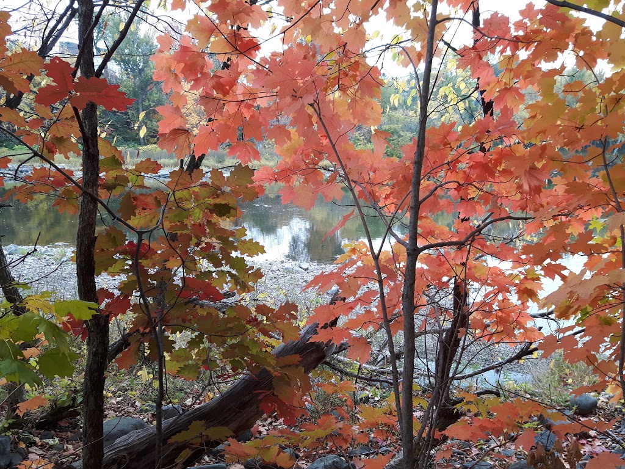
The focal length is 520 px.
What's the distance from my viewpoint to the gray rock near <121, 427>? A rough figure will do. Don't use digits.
two hundred ninety-seven centimetres
